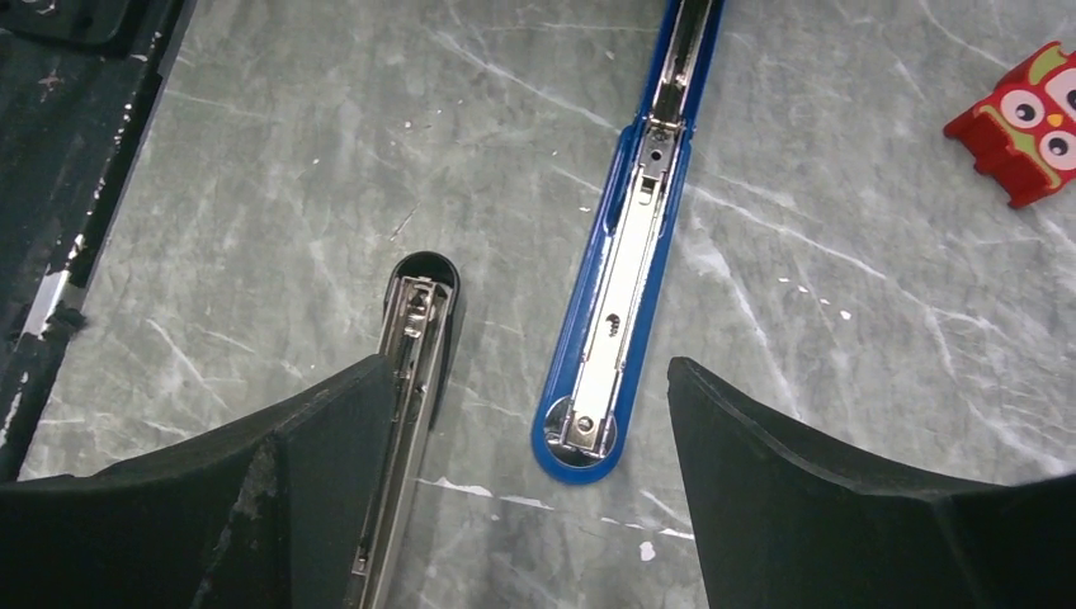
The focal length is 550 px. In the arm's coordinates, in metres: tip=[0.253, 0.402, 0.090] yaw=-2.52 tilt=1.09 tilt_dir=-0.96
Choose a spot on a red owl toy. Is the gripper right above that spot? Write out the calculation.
Red owl toy: at (1014, 130)
Going straight down, the gripper lands at: (534, 389)
Gap right in the picture: about 0.201 m
Gap up in the picture: about 0.106 m
Picture right, in the arm's axes = (cos(yaw), sin(yaw)) = (cos(-2.52), sin(-2.52)) = (-0.813, -0.582)
Picture up, in the arm's axes = (-sin(yaw), cos(yaw)) = (0.582, -0.813)
Move = gap right * picture right + gap up * picture up = 0.201 * (-0.813, -0.582) + 0.106 * (0.582, -0.813) = (-0.102, -0.203) m
Goal = tip + move = (0.253, 0.402) + (-0.102, -0.203) = (0.151, 0.199) m
Length of the move = sqrt((-0.102)^2 + (-0.203)^2) = 0.227 m
Lined up (within 0.02 m)? 0.227 >= 0.02, so no
